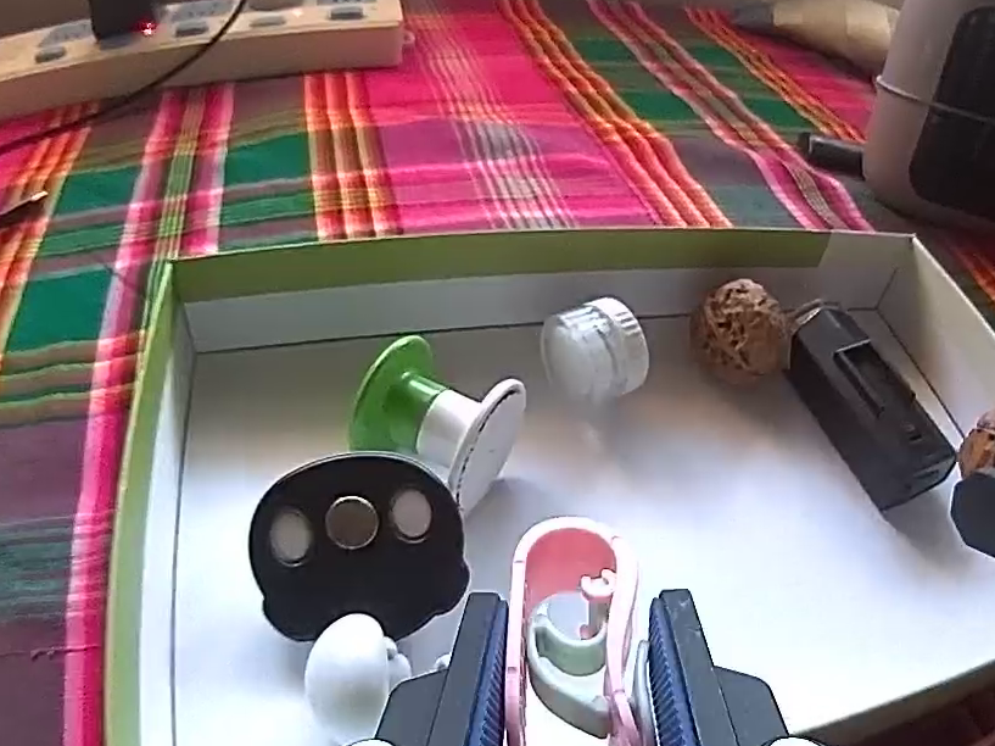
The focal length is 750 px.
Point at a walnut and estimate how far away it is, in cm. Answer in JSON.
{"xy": [742, 329], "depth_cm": 20.8}
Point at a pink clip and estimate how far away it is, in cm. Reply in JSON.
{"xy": [583, 632], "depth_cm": 11.8}
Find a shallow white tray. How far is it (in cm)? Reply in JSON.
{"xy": [967, 339], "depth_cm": 22.0}
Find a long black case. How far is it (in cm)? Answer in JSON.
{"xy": [864, 400], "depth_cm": 20.4}
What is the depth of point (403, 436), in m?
0.169
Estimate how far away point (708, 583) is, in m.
0.178
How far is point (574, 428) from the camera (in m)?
0.204
